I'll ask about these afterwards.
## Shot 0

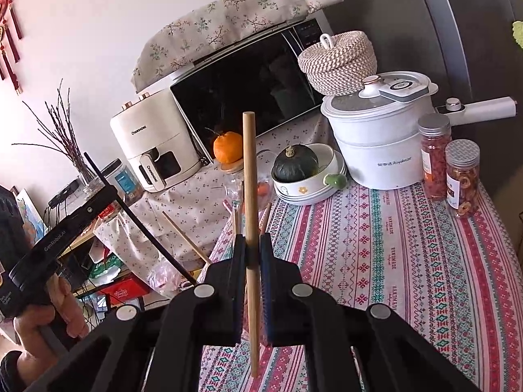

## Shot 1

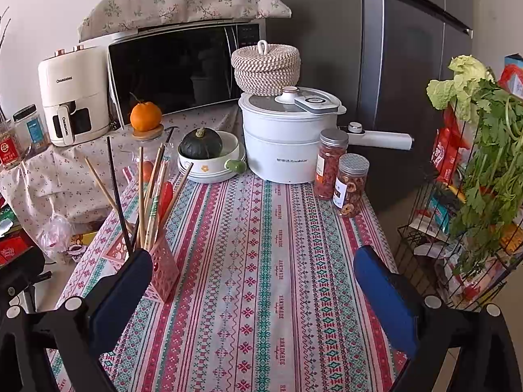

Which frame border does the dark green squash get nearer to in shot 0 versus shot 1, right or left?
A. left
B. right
B
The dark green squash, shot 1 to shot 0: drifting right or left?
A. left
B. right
B
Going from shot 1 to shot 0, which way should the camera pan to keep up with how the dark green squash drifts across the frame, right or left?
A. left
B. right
B
